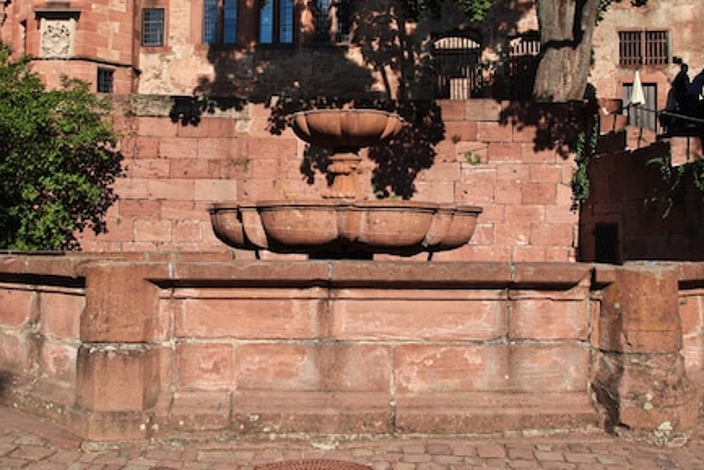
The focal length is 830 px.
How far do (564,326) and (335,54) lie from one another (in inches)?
860

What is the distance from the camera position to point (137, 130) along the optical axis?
15.5 m

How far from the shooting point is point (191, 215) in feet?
51.0

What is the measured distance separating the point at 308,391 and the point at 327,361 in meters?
0.22

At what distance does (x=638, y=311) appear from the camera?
530 cm

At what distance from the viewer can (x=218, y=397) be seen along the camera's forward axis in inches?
206

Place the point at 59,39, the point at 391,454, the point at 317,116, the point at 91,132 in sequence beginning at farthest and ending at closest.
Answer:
the point at 59,39 > the point at 91,132 > the point at 317,116 > the point at 391,454

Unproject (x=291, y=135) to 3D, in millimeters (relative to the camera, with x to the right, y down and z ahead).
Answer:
(-1156, -1905, 15807)

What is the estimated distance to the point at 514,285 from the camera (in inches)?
214

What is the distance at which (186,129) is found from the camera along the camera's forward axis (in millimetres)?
15586

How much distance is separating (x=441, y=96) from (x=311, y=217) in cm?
1931

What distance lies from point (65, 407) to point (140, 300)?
2.96 ft

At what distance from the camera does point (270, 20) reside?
26.6 metres

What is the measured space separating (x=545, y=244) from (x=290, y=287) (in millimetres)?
11465

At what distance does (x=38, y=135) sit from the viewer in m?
14.4

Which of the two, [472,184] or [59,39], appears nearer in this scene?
[472,184]

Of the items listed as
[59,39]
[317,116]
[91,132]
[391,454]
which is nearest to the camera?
[391,454]

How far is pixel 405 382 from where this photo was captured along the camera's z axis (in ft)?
17.6

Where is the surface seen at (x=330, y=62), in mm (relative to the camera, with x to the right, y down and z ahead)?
(-676, -5497, 26215)

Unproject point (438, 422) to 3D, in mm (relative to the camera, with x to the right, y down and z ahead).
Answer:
(538, 1168, 5224)

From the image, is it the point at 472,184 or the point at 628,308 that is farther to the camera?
the point at 472,184

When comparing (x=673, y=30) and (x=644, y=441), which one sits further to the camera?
(x=673, y=30)

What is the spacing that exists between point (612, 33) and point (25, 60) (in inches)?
750
